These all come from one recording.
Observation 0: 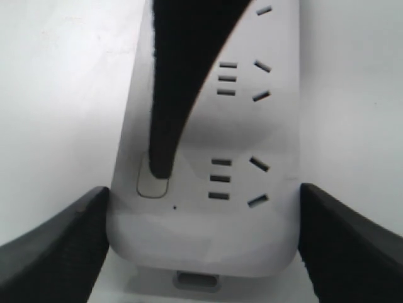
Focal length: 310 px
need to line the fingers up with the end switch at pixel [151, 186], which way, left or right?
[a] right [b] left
b

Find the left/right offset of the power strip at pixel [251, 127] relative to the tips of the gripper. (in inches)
Right 0.7 in.

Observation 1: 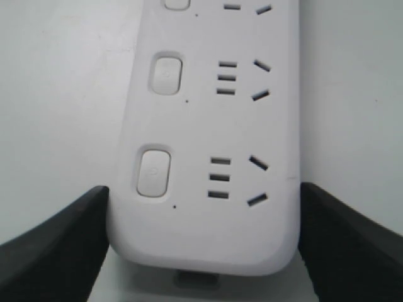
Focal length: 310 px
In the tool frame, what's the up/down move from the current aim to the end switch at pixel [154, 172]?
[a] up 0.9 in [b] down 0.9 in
a

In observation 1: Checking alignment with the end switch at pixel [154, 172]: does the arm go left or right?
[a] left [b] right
a

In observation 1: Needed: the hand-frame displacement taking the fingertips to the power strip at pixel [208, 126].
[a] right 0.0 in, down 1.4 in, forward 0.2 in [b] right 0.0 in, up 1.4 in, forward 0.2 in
b

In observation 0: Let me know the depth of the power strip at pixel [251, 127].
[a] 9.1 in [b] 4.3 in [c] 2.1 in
b

